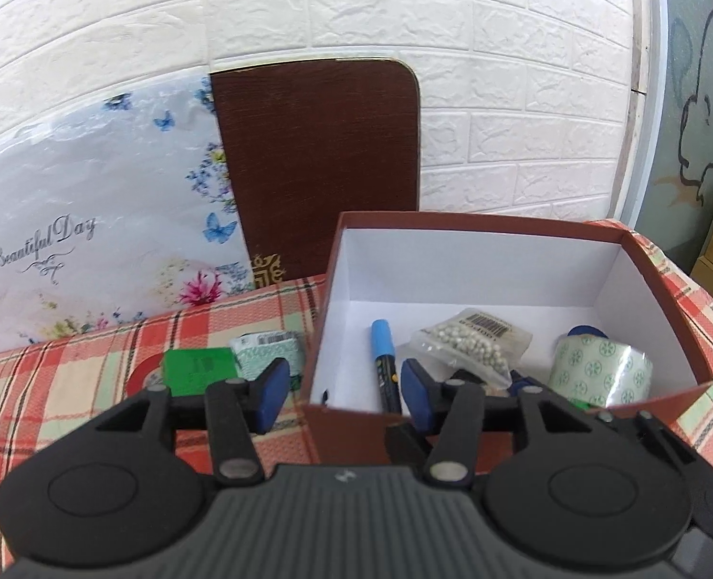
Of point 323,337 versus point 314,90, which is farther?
point 314,90

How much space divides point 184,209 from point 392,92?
23.6cm

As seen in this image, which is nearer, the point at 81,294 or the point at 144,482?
the point at 144,482

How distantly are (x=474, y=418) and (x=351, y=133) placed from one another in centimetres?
31.3

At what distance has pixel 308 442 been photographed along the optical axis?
0.24m

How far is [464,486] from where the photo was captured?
5.6cm

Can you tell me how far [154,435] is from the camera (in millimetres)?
66

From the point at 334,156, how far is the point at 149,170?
18.2 cm

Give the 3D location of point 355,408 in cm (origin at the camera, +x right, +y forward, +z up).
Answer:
(0.0, 26.5, -9.2)

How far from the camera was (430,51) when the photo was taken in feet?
1.04

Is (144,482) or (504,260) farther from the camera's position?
(504,260)

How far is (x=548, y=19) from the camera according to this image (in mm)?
317

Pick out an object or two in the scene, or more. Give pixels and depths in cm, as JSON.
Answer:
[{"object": "brick wall", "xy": [521, 96], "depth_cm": 37.9}, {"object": "marker", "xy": [385, 363], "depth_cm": 28.3}, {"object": "box", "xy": [344, 434], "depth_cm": 17.7}, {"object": "brown board", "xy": [320, 167], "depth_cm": 33.9}, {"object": "flowered sheet", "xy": [91, 215], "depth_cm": 27.6}, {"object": "green packet", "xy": [199, 365], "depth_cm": 26.1}]

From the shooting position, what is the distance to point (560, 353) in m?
0.23

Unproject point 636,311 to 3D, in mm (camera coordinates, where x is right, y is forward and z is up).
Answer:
(249, 244, -21)

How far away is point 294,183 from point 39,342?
0.39 m

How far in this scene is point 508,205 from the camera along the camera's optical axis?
0.48m

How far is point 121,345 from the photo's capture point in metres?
0.31
